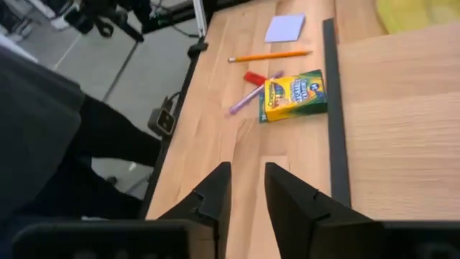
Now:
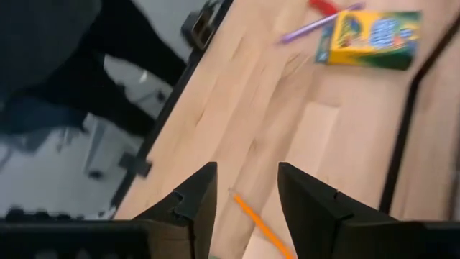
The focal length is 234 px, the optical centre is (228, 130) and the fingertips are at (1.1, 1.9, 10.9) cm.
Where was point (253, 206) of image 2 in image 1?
out of view
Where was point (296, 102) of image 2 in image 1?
[253, 159]
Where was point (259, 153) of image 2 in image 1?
[233, 211]
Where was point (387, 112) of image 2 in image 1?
[321, 147]
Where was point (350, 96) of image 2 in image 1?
[291, 142]
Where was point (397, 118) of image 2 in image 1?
[328, 148]
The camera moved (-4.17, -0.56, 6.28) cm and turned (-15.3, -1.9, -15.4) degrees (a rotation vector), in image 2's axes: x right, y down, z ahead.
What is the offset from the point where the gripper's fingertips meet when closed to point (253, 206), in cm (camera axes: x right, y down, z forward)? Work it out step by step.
In image 1: out of view, so can't triangulate
Depth by eye ≈ 28.7 cm
Right of the camera = (x - centre x) · depth / focal length = (253 - 228) · 28.7 / 234 = 3.1 cm
Down from the camera = (y - centre y) · depth / focal length = (206 - 130) · 28.7 / 234 = 9.3 cm
From the fingertips = (right, down, depth) - fingertips = (3.1, 9.3, 28.7) - (1.1, 1.9, 10.9) = (2.0, 7.4, 17.8) cm
Between the fingers? no
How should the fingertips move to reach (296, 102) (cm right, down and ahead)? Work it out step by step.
In image 1: (253, 159)
Lens distortion: small
Without the rotation = (253, 159) rotated by (15.3, 1.9, 15.4) degrees = (261, 104)
Parallax in x = 261 - 296 = -35 px
Pixels from centre = 261 - 228 = 33 px
Depth = (focal length · move right - pixels from centre · move ahead) / parallax = (234 · (-4.17) - 33 · 6.28) / (-35) = (-975.78 - 207.24) / (-35) = -1183.02 / (-35) = 33.8 cm
Right of the camera = (x - centre x) · depth / focal length = (296 - 228) · 33.8 / 234 = 9.8 cm
Down from the camera = (y - centre y) · depth / focal length = (102 - 130) · 33.8 / 234 = -4.0 cm
From the fingertips = (right, down, depth) - fingertips = (9.8, -4.0, 33.8) - (1.1, 1.9, 10.9) = (8.7, -5.9, 22.9) cm
Between the fingers? no
